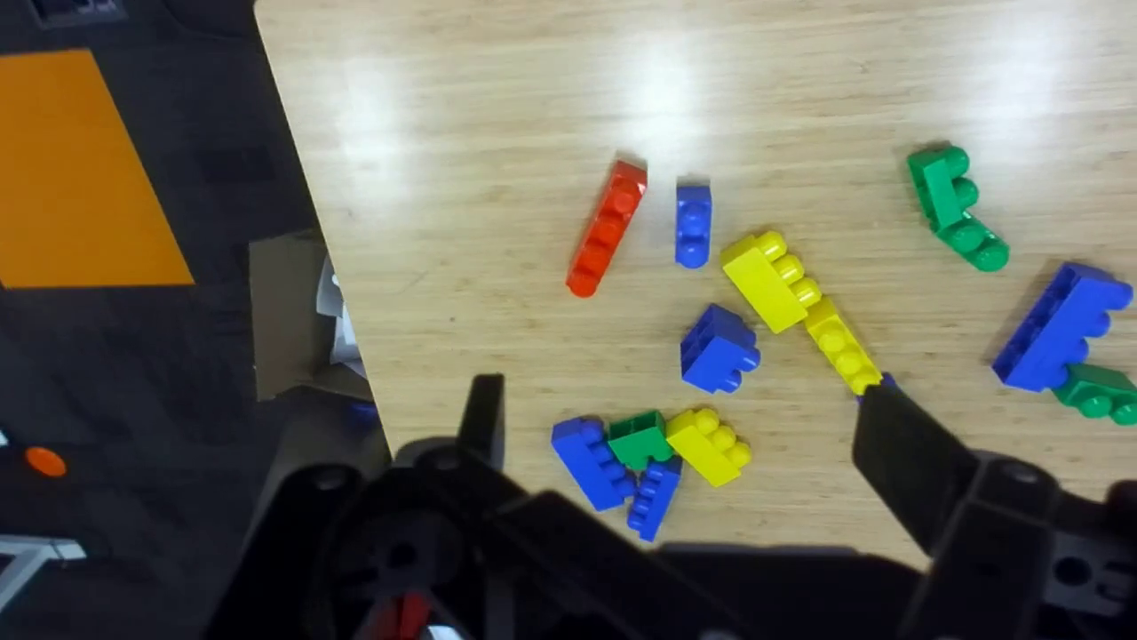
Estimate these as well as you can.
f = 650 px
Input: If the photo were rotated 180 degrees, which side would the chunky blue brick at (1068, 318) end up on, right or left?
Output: left
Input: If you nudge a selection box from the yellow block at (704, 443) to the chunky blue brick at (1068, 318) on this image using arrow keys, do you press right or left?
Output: right
